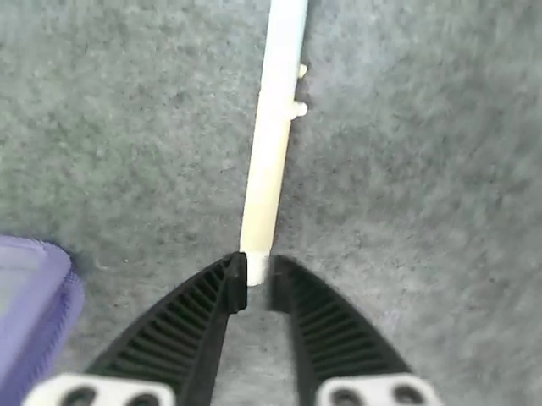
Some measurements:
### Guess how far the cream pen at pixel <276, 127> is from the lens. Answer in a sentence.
That's 14.0 centimeters.

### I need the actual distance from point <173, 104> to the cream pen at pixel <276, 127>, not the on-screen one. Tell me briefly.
About 4.3 centimeters, straight-line.

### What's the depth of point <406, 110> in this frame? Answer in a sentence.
That's 14.6 centimeters.

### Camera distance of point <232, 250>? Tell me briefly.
Looks like 15.7 centimeters.

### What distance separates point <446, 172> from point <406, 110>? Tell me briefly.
About 2.9 centimeters apart.

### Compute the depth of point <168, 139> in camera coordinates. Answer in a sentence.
It's 15.2 centimeters away.

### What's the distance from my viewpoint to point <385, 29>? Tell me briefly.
14.2 centimeters from the camera.

